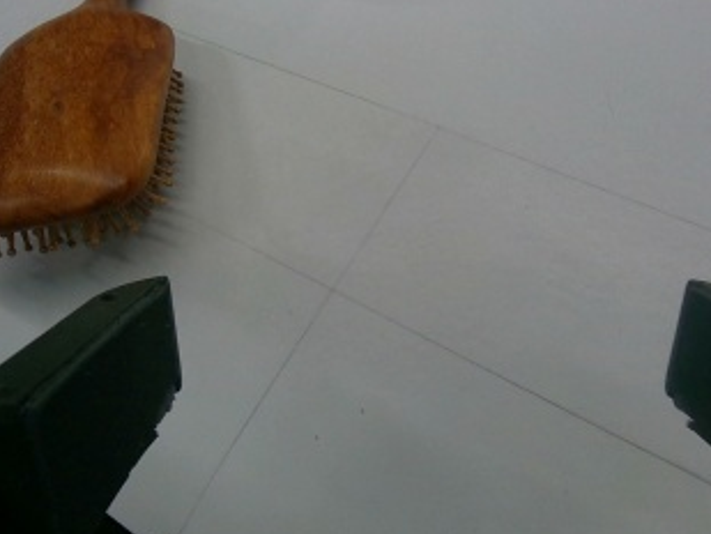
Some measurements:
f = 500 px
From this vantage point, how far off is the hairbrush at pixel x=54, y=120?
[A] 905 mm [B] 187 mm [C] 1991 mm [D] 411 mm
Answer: B
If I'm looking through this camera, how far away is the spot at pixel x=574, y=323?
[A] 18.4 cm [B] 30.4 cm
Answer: A
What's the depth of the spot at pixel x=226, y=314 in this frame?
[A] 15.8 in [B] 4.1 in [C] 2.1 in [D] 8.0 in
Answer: D
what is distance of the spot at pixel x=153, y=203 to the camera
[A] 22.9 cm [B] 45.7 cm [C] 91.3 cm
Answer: A
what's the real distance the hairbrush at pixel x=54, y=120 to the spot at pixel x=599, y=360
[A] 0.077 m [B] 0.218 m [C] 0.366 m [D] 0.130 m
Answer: B
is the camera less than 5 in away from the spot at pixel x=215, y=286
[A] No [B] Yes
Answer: A
